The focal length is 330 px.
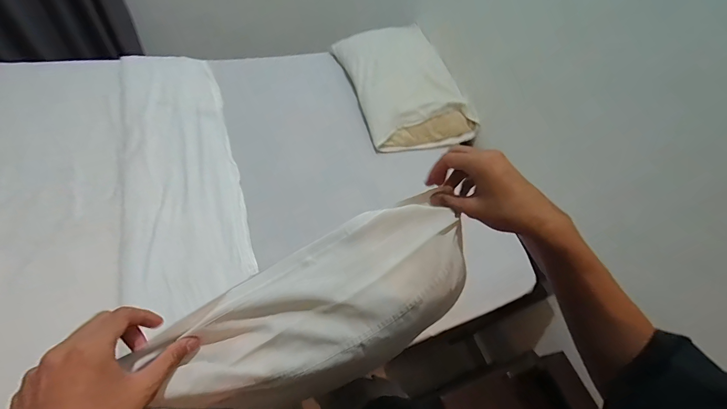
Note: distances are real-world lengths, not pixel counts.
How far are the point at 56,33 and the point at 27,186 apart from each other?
0.97 meters

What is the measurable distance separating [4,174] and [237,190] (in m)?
0.65

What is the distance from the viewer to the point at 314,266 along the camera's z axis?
1.295 ft

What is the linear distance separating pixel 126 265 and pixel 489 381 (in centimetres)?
102.8

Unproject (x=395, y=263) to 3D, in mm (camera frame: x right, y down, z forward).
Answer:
(38, 70, 398)

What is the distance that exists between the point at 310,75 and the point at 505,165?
4.077ft

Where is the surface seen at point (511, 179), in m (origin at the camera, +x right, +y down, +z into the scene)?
(0.165, -0.028, 0.370)

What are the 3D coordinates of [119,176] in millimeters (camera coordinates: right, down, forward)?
(-687, -78, 936)

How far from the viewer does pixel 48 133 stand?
102.4 cm

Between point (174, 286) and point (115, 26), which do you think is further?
point (115, 26)

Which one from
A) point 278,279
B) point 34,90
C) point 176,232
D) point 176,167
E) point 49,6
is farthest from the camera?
point 49,6

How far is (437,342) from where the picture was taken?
1.45m

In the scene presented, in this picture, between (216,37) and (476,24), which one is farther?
(216,37)

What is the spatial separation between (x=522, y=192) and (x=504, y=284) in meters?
0.52

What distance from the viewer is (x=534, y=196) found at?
37.0cm

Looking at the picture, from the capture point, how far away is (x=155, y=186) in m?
0.93

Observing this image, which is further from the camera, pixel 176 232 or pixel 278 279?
pixel 176 232

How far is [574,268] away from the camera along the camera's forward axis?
36.8cm

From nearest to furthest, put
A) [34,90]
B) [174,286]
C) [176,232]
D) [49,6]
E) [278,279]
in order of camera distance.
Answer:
[278,279], [174,286], [176,232], [34,90], [49,6]

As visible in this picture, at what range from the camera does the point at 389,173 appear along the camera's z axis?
3.598 ft

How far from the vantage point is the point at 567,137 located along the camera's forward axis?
0.82m

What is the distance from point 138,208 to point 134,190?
0.06 m

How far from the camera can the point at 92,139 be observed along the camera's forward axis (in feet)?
3.32
